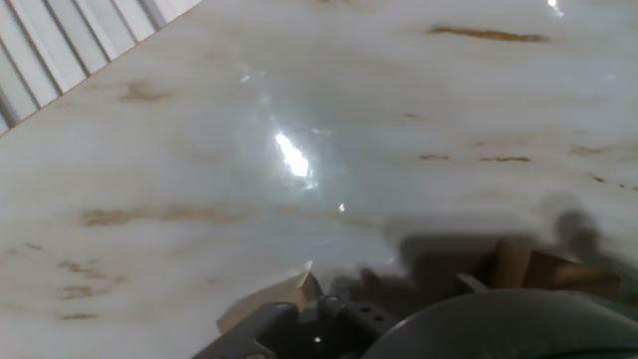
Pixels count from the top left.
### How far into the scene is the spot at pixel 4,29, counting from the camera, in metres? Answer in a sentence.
The distance from the camera to the spot at pixel 4,29 is 0.358 metres.

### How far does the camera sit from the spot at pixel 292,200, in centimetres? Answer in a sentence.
Looking through the camera, the spot at pixel 292,200 is about 34.5 centimetres away.

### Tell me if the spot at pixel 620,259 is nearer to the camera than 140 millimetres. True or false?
False

